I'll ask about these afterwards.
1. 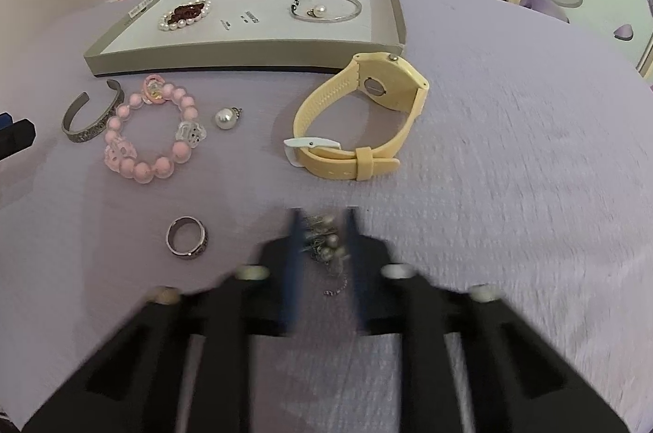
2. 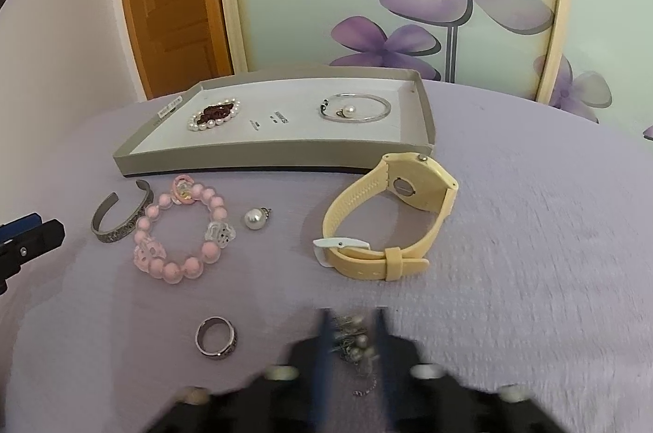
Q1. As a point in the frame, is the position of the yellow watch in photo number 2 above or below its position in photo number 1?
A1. below

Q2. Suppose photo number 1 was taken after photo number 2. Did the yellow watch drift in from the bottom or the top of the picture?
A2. the bottom

